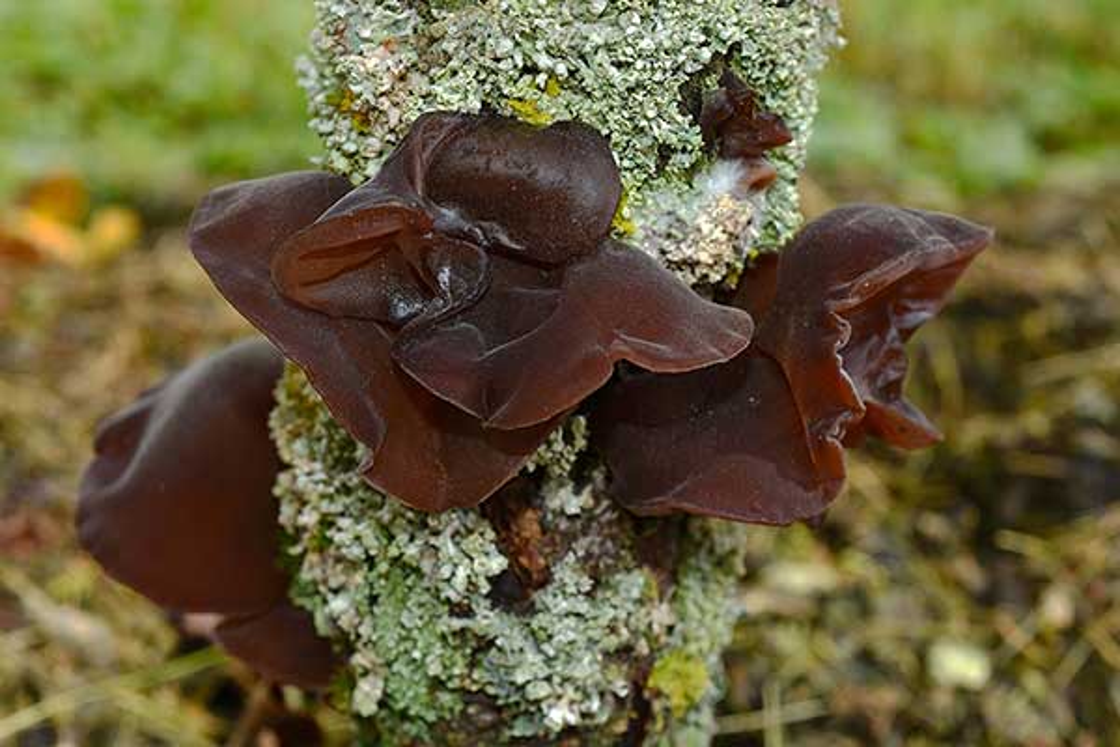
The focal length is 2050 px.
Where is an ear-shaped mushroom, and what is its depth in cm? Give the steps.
Position in the image: (454, 294)
Opposite edges: (196, 254), (751, 327)
Size in the image = sqrt((751 - 196)^2 + (327 - 254)^2) = 560 px
Actual size: about 7.8 cm
Depth = focal length * actual size / size in the image = 2050 * 7.8 / 560 = 28.6 cm
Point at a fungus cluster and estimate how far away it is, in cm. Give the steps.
Position in the image: (504, 355)
Opposite edges: (101, 437), (990, 236)
Size in the image = sqrt((990 - 101)^2 + (437 - 236)^2) = 911 px
Actual size: about 13.1 cm
Depth = focal length * actual size / size in the image = 2050 * 13.1 / 911 = 29.5 cm
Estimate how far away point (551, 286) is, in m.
0.29
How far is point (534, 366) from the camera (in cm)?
27.4
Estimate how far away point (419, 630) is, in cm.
32.4
